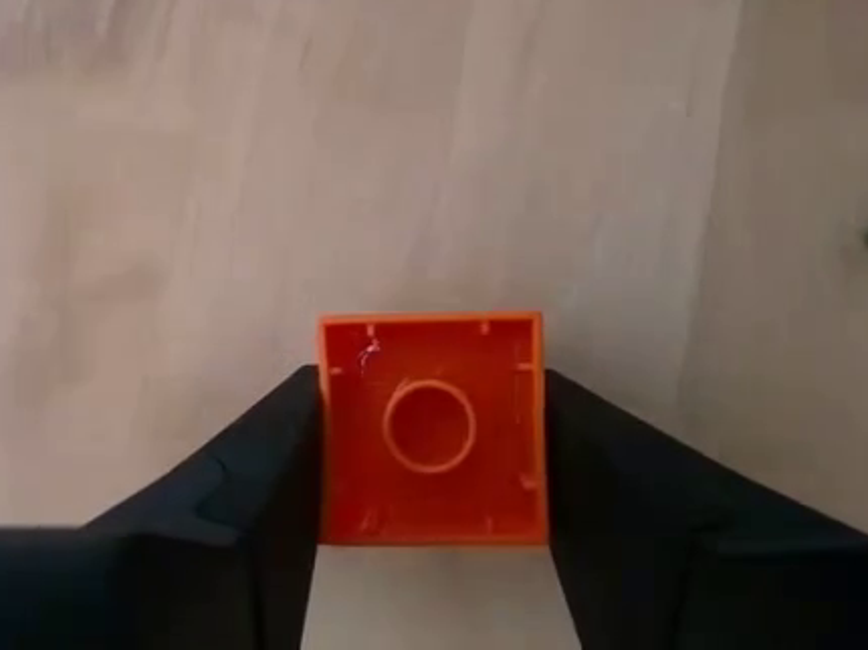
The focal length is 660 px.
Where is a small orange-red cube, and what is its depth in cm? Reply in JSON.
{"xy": [430, 426], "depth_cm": 9.2}
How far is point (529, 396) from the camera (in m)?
0.09
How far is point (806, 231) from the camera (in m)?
0.11
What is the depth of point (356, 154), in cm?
11.9
